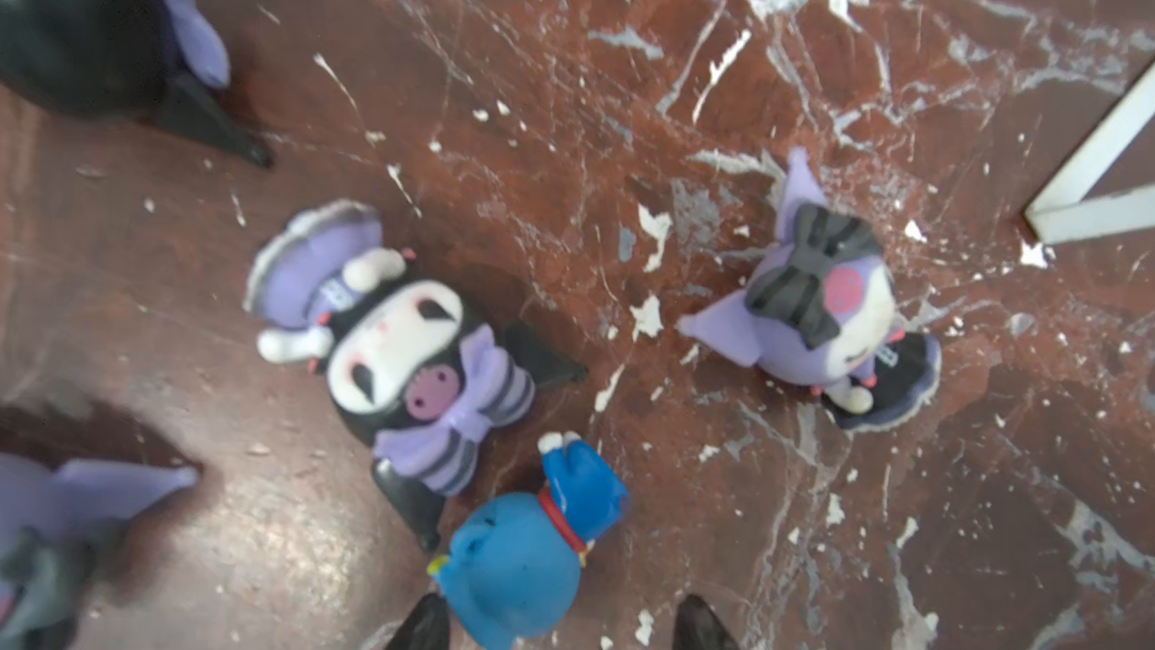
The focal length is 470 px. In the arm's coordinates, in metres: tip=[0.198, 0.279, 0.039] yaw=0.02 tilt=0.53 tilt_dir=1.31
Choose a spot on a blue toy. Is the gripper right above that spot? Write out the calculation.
Blue toy: at (526, 572)
Spot straight below the gripper: (545, 600)
Error right in the image: about -0.004 m
Error up in the image: about 0.007 m
Image right, in the arm's axes = (cos(yaw), sin(yaw)) = (cos(0.02), sin(0.02)) = (1.000, 0.020)
Image up, in the arm's axes = (-sin(yaw), cos(yaw)) = (-0.020, 1.000)
Move = error right * image right + error up * image up = -0.004 * (1.000, 0.020) + 0.007 * (-0.020, 1.000) = (-0.004, 0.007) m
Target = tip + move = (0.198, 0.279) + (-0.004, 0.007) = (0.194, 0.286) m
Length of the move = sqrt((-0.004)^2 + 0.007^2) = 0.008 m
Lined up (within 0.02 m)? 0.008 < 0.02, so yes
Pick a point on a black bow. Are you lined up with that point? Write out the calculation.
Black bow: at (822, 319)
Spot straight below the gripper: (545, 600)
Error right in the image: about 0.062 m
Error up in the image: about 0.058 m
Image right, in the arm's axes = (cos(yaw), sin(yaw)) = (cos(0.02), sin(0.02)) = (1.000, 0.020)
Image up, in the arm's axes = (-sin(yaw), cos(yaw)) = (-0.020, 1.000)
Move = error right * image right + error up * image up = 0.062 * (1.000, 0.020) + 0.058 * (-0.020, 1.000) = (0.061, 0.059) m
Target = tip + move = (0.198, 0.279) + (0.061, 0.059) = (0.259, 0.338) m
Length of the move = sqrt(0.061^2 + 0.059^2) = 0.085 m
Lined up (within 0.02 m)? 0.085 >= 0.02, so no
